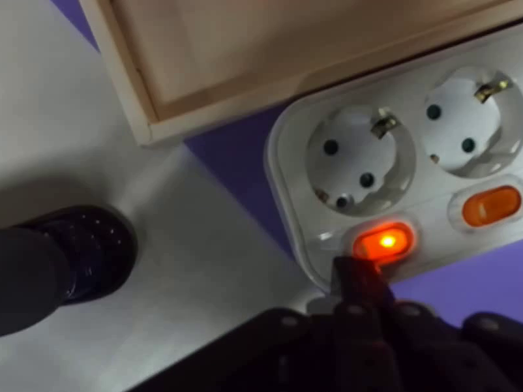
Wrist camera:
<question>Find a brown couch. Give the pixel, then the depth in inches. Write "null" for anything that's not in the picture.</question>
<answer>null</answer>
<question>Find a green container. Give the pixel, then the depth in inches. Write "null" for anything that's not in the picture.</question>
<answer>null</answer>
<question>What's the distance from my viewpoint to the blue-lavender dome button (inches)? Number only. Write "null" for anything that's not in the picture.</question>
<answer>null</answer>
